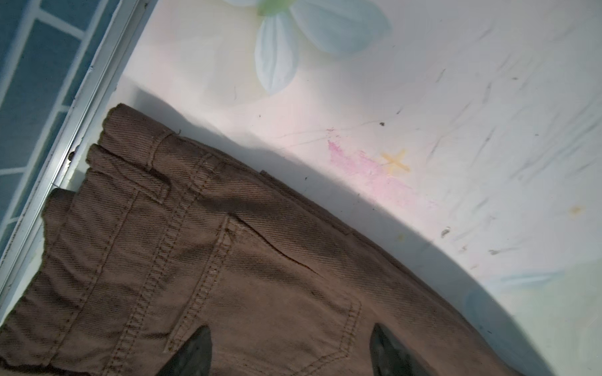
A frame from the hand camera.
Q: Which is closest to the camera between the surface at (71,169) and the surface at (408,81)?
A: surface at (408,81)
Q: How far back from the lens is the surface at (199,218)? I need it in centimetres.
A: 15
Q: Is the surface at (457,213) further away from the camera than the surface at (192,201)? True or false?
A: true
Q: Estimate the distance between the camera and the surface at (303,325). I need it in centimetres.
A: 17
